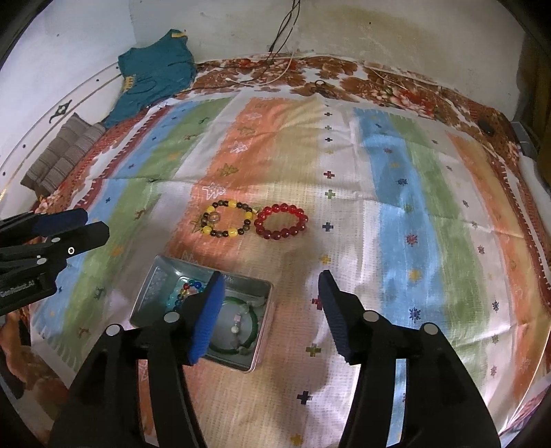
Verify: the spot at (x=143, y=318) has smaller depth from the camera than the spot at (x=324, y=208).
Options: No | Yes
Yes
In this picture, how far from the camera is the spot at (x=396, y=298)?
Options: 9.2 in | 19.4 in
9.2 in
Guess how far the spot at (x=440, y=162) is from the lens.
Options: 15.3 in | 9.0 in
15.3 in
Give me the difference in range between the spot at (x=443, y=207) and the spot at (x=447, y=285), the first being farther.
Options: 1.9 in | 3.1 in
3.1 in
Taking depth into account, what's the distance between the spot at (x=447, y=285) and the spot at (x=443, y=207)?
Options: 24.5 in | 6.3 in | 12.4 in
6.3 in
Depth of the spot at (x=273, y=145) from the viewer?
Options: 11.6 in | 16.4 in
16.4 in
how far away is the spot at (x=273, y=145) from the spot at (x=324, y=208)
Options: 7.3 in | 4.6 in
7.3 in
Now find how far the spot at (x=143, y=318) is from the spot at (x=396, y=298).
Options: 12.2 in | 6.9 in
12.2 in
